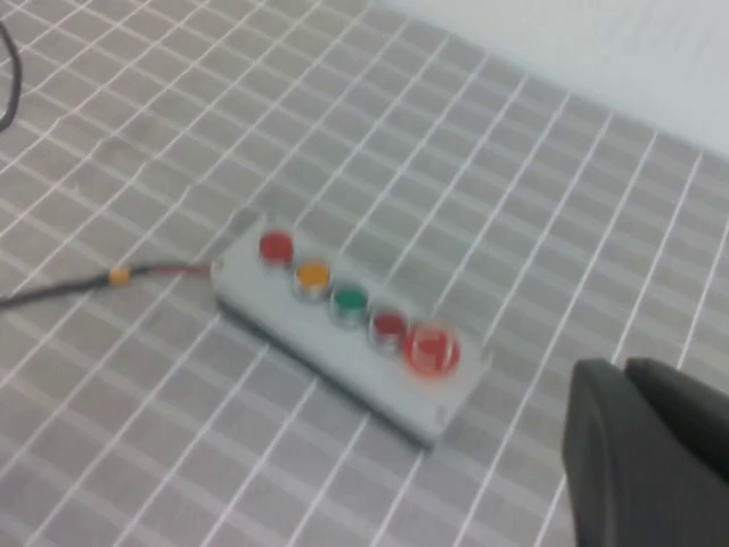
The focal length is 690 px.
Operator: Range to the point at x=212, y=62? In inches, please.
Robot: 28.3 inches
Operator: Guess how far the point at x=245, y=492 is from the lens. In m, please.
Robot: 0.480 meters
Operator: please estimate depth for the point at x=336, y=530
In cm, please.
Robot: 47.1 centimeters
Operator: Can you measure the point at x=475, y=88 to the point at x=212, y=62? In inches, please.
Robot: 10.9 inches
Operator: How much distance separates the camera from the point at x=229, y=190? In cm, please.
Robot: 62.6 centimeters
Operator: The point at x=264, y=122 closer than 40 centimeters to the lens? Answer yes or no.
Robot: no
